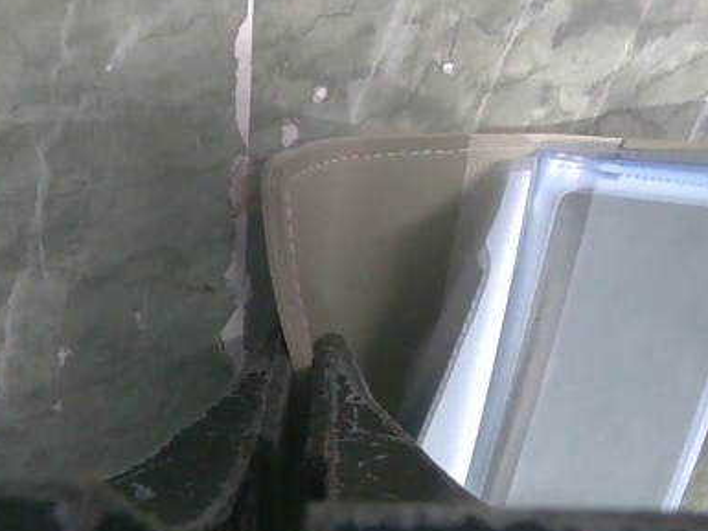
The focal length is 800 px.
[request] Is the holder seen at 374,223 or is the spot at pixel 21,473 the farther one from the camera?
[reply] The holder seen at 374,223, by depth.
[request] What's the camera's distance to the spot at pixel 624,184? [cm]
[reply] It's roughly 17.1 centimeters from the lens.
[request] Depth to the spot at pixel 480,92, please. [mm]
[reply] That's 159 millimeters.
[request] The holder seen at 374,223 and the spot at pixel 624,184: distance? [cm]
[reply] That's roughly 5.7 centimeters.
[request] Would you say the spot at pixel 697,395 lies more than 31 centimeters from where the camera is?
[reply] No.
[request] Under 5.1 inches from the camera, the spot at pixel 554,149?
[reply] No.
